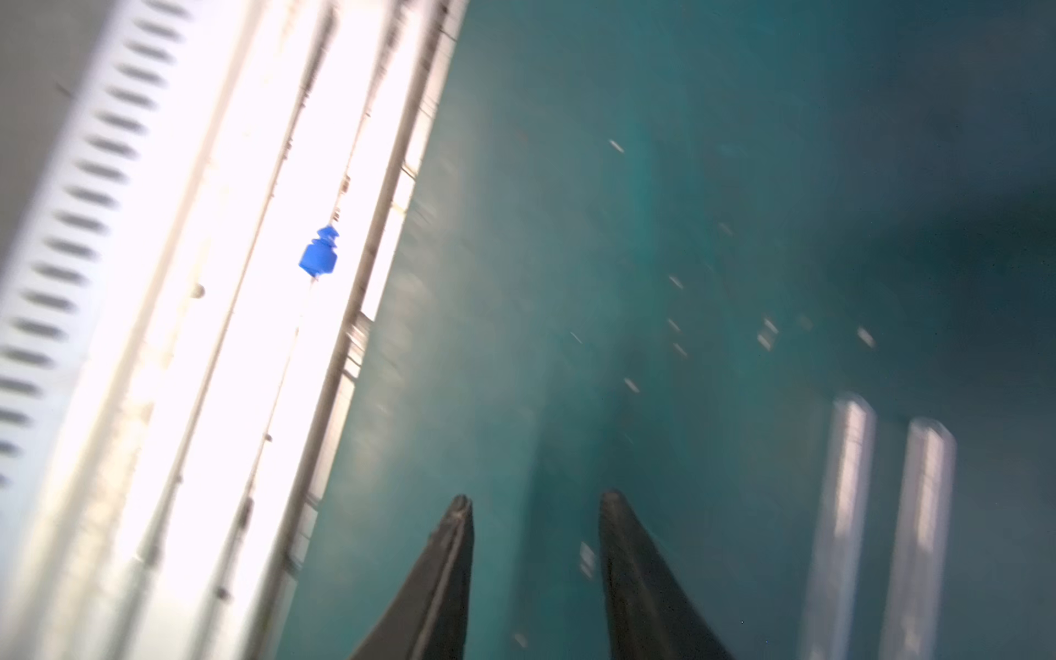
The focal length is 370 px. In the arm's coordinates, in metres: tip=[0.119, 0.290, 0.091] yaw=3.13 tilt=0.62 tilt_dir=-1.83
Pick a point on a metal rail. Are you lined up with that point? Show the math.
Metal rail: at (227, 343)
Spot straight below the gripper: (500, 448)
Gap right in the picture ~ -0.121 m
Gap up in the picture ~ 0.044 m
Picture right, in the arm's axes = (cos(yaw), sin(yaw)) = (cos(3.13), sin(3.13)) = (-1.000, 0.012)
Picture up, in the arm's axes = (-sin(yaw), cos(yaw)) = (-0.012, -1.000)
Move = gap right * picture right + gap up * picture up = -0.121 * (-1.000, 0.012) + 0.044 * (-0.012, -1.000) = (0.120, -0.045) m
New position = tip + move = (0.119, 0.290) + (0.120, -0.045) = (0.239, 0.245) m
Length of the move = sqrt(0.120**2 + (-0.045)**2) = 0.128 m
Lined up (within 0.02 m)? 0.128 >= 0.02, so no
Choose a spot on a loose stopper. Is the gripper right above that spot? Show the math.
Loose stopper: at (320, 253)
Spot straight below the gripper: (500, 448)
Gap right in the picture ~ -0.084 m
Gap up in the picture ~ 0.082 m
Picture right, in the arm's axes = (cos(yaw), sin(yaw)) = (cos(3.13), sin(3.13)) = (-1.000, 0.012)
Picture up, in the arm's axes = (-sin(yaw), cos(yaw)) = (-0.012, -1.000)
Move = gap right * picture right + gap up * picture up = -0.084 * (-1.000, 0.012) + 0.082 * (-0.012, -1.000) = (0.083, -0.083) m
New position = tip + move = (0.119, 0.290) + (0.083, -0.083) = (0.202, 0.207) m
Length of the move = sqrt(0.083**2 + (-0.083)**2) = 0.117 m
Lined up (within 0.02 m)? 0.117 >= 0.02, so no
